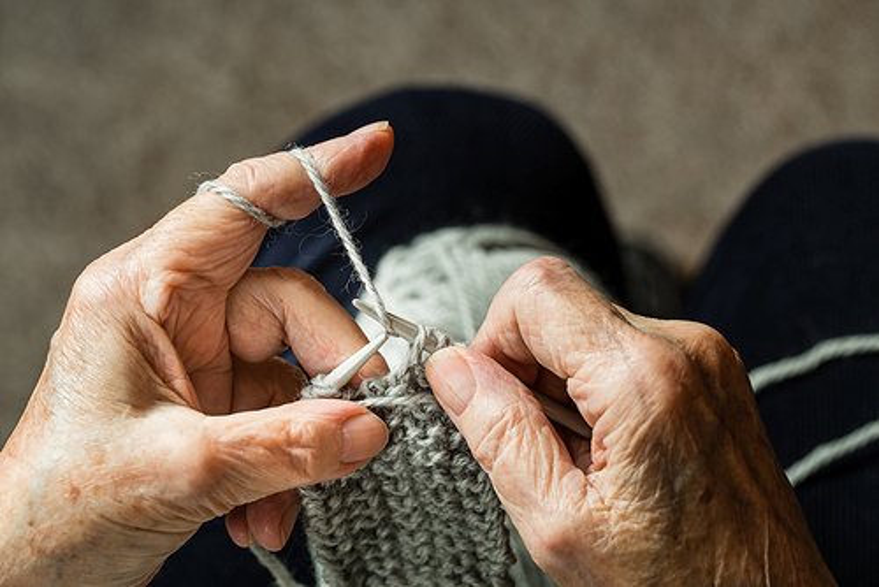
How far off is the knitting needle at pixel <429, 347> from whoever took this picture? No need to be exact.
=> 48 cm
